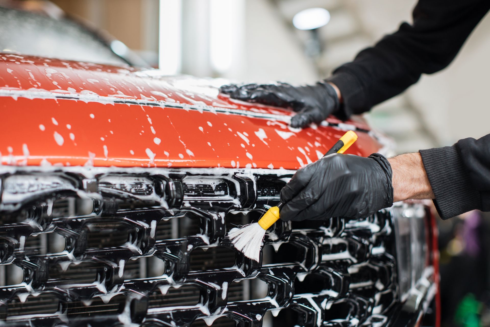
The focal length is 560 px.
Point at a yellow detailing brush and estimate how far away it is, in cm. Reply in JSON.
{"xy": [272, 215], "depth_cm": 75.1}
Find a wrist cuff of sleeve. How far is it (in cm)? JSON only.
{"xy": [449, 182], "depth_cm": 86.3}
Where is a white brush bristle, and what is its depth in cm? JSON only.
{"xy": [248, 240], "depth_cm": 75.1}
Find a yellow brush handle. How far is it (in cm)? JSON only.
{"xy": [275, 210], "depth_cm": 75.4}
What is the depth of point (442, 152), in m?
0.871
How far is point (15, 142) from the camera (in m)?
0.625
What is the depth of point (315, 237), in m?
0.823
